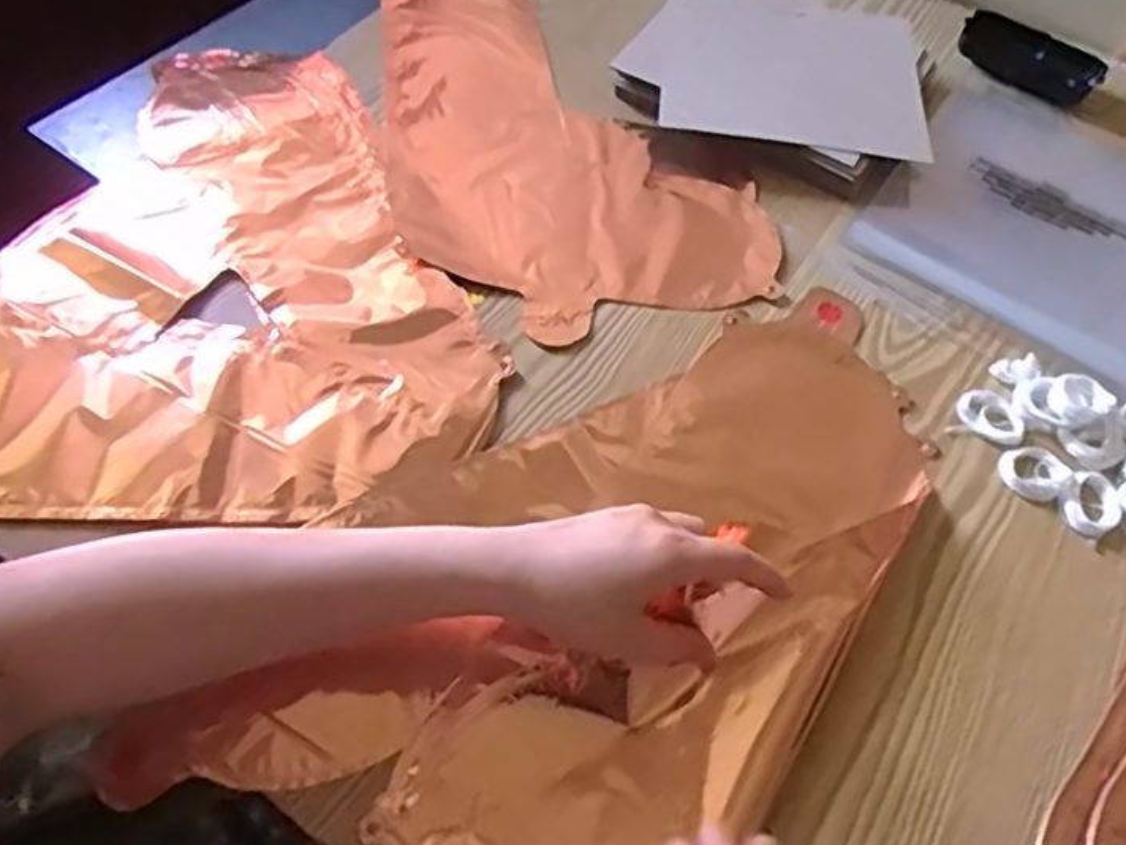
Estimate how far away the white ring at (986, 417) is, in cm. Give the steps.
Edges: (957, 398), (1025, 436)
True span ≈ 4.5 cm
Span in pixels = √((1025 − 957)² + (436 − 398)²) = 78 px
Focal length ≈ 900 px
Distance = focal length × true span ÷ span in pixels = 900 × 4.5 ÷ 78 = 51.9 cm
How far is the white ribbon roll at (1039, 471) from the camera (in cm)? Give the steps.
Edges: (997, 473), (1073, 473)
True span ≈ 4.2 cm
Span in pixels = 1073 − 997 = 76 px
Distance = focal length × true span ÷ span in pixels = 900 × 4.2 ÷ 76 = 49.7 cm
